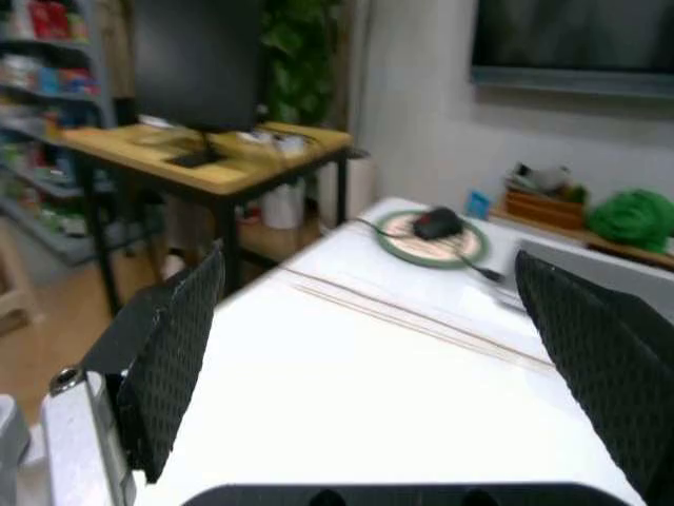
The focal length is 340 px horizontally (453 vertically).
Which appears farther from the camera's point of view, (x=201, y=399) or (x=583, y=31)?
(x=583, y=31)

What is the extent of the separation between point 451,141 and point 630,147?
3.164ft

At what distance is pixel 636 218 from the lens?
1.637 m

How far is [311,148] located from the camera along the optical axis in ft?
4.534

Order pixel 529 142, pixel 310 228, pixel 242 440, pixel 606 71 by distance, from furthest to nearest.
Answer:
pixel 310 228
pixel 529 142
pixel 606 71
pixel 242 440

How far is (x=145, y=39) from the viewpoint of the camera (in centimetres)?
122.4

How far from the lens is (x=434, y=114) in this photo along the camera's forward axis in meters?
2.399

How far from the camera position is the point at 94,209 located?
59.29 inches

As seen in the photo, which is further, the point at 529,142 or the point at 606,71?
the point at 529,142

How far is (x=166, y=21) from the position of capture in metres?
1.158

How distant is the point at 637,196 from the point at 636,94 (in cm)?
37.5

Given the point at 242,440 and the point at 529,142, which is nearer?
the point at 242,440

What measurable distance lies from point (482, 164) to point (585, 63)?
0.674 metres

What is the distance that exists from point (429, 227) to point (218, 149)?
98.2 cm

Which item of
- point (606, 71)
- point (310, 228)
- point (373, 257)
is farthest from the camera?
point (310, 228)

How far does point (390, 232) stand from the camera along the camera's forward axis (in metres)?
0.675

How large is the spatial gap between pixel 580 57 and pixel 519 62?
0.936 ft

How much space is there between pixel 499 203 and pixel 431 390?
190.3cm

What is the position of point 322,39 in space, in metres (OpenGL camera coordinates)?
(-0.095, 1.115, -2.342)

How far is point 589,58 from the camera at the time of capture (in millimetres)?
1749

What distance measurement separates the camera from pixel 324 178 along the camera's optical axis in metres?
2.452

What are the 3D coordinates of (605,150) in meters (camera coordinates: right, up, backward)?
(1.496, 0.442, -1.897)

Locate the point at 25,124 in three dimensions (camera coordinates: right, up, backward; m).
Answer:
(-2.316, 0.731, -2.511)
